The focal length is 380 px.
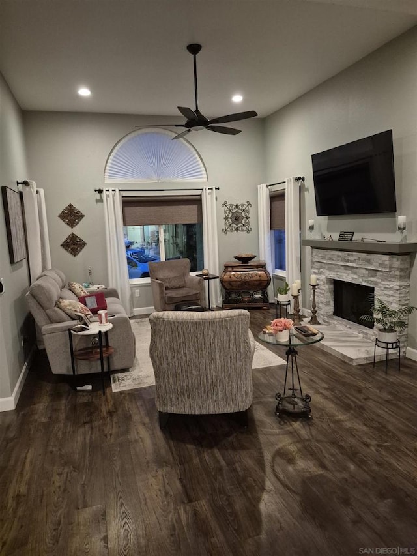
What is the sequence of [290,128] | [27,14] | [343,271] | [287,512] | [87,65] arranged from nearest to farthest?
[287,512] < [27,14] < [87,65] < [343,271] < [290,128]

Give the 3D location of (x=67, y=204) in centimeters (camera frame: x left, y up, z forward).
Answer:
(230, 119, 618)

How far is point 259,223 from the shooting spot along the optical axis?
22.9 feet

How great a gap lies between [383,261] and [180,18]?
125 inches

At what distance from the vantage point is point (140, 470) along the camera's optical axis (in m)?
2.46

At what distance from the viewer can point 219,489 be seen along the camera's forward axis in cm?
225

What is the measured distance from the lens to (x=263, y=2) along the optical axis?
3.15 meters

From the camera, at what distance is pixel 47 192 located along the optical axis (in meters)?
6.07

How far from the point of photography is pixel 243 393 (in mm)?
2758

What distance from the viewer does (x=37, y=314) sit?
3.87 meters

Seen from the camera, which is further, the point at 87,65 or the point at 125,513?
the point at 87,65

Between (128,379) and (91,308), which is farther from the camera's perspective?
(91,308)

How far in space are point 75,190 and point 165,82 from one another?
7.76 feet

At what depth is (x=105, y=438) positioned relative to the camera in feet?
9.33

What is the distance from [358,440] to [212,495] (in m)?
1.14

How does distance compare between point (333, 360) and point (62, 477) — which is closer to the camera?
point (62, 477)

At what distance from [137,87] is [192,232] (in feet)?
9.02

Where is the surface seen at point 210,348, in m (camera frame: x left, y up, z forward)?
(-0.02, -0.49, 2.62)

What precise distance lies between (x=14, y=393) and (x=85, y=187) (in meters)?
3.77

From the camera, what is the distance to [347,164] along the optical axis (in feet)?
15.5

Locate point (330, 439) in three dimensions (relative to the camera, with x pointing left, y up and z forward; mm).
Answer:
(-870, -1150, 2695)

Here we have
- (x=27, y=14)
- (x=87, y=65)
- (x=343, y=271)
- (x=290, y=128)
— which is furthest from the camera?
(x=290, y=128)

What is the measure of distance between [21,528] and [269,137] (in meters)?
6.57
